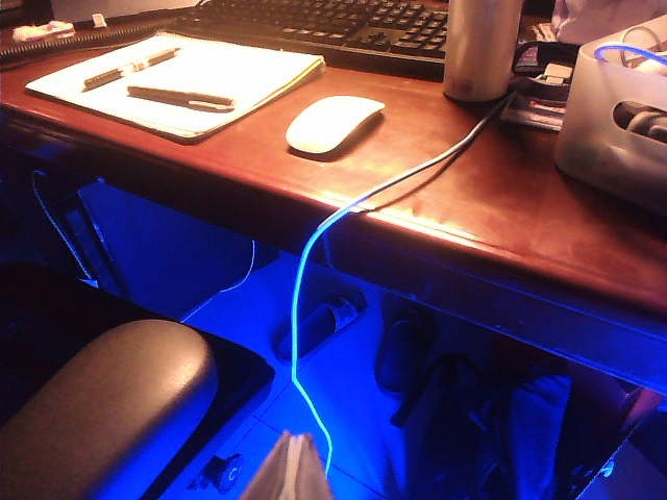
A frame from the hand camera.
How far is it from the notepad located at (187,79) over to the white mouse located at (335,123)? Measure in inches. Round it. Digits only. 9
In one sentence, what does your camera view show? It shows a cluttered computer desk in warm light, with a cable trailing over the front edge into a blue-lit space below.
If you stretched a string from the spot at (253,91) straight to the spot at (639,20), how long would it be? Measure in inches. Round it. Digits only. 16
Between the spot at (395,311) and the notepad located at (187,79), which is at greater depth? spot at (395,311)
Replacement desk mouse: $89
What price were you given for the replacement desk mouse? The replacement desk mouse costs $89.
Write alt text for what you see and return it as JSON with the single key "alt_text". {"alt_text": "A warmly lit wooden-looking desk with a white mouse, keyboard, paper and pens, a cable hanging over its edge, and blue light glowing underneath."}
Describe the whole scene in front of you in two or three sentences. I see a reddish-brown desk under warm light, holding a white mouse, a black keyboard, a pad of paper with two pens on it, a metallic cylinder and a pale container with a handle hole. A thin cable runs over the desk's front edge and down towards the floor. Below the desk it is dark with a strong blue glow, and a dark chair with a padded armrest is at the lower left.
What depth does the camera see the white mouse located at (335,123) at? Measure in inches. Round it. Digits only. 17
